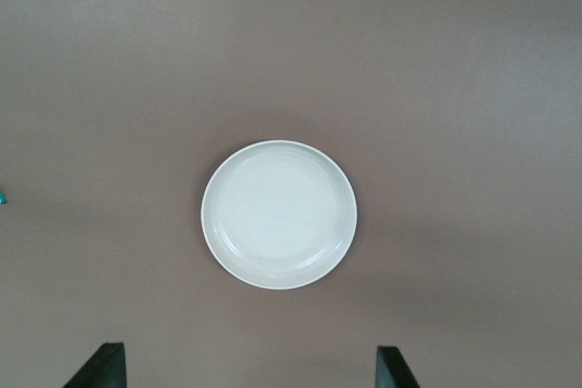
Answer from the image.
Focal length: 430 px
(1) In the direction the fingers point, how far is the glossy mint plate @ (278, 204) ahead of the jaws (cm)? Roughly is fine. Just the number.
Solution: 40
